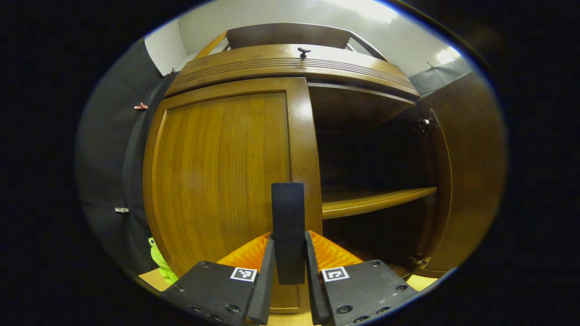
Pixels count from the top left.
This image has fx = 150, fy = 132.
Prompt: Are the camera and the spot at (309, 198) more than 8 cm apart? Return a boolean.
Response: true

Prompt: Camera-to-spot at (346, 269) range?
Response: 6.1 cm

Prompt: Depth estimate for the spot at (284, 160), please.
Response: 17.3 cm

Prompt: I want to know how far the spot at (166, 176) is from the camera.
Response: 16.4 cm

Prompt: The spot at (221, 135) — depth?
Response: 17.7 cm

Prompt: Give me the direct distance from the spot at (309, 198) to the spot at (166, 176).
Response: 21.1 cm

